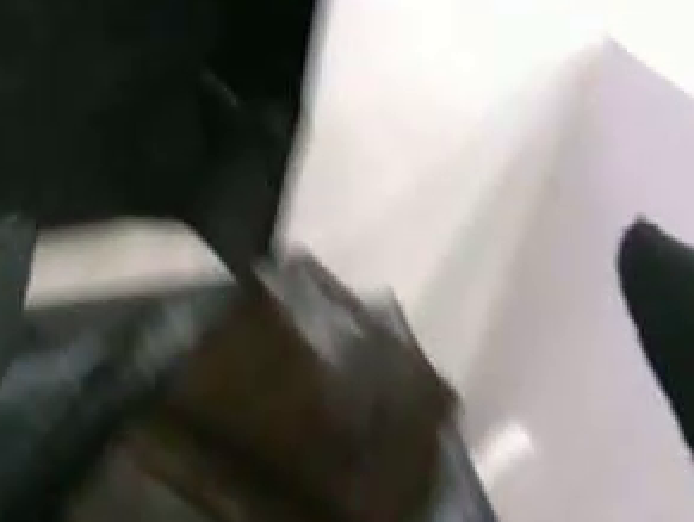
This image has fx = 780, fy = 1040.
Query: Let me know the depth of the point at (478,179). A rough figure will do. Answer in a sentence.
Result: The distance from the camera to the point at (478,179) is 83 centimeters.
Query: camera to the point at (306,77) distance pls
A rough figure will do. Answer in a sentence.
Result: The point at (306,77) sits 56 centimeters from the camera.
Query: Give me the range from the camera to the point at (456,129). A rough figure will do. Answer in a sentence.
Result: The camera sees the point at (456,129) at a depth of 78 centimeters.
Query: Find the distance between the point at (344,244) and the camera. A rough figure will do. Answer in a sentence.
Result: In this image, the depth of the point at (344,244) is roughly 77 centimeters.
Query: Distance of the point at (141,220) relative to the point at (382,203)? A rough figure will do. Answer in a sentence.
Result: The vector from the point at (382,203) to the point at (141,220) has a length of 25 centimeters.
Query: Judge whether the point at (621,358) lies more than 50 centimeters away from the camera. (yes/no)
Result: yes
